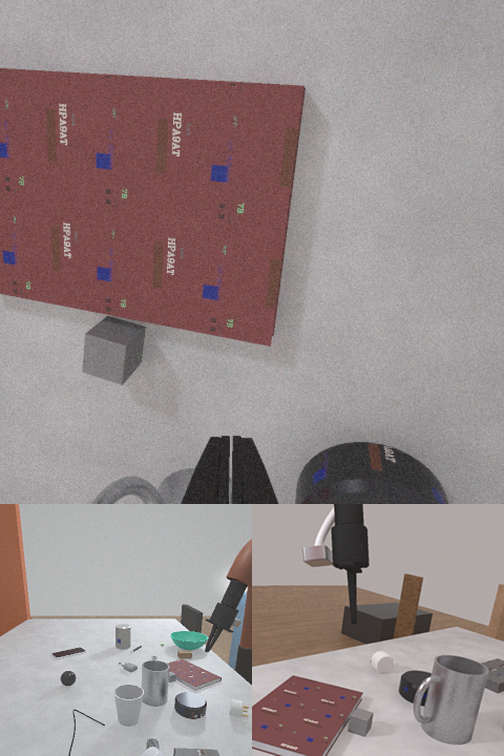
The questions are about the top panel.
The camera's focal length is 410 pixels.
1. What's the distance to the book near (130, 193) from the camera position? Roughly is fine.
21 cm.
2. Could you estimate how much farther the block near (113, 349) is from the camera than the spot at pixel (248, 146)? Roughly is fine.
3 cm.
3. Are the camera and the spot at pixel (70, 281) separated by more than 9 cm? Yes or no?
Yes.
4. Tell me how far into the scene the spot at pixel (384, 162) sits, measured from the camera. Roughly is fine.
20 cm.
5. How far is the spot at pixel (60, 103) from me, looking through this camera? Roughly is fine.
20 cm.
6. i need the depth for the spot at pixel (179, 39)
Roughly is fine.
20 cm.
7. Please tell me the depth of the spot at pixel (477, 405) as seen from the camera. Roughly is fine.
22 cm.
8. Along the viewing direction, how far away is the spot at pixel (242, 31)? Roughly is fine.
19 cm.
